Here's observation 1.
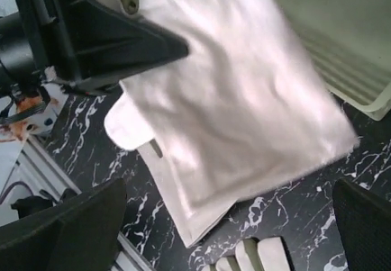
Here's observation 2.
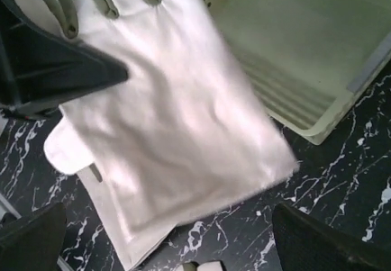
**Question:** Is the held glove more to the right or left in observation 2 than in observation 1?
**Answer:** Left

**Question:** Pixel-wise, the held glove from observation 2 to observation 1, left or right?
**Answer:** Right

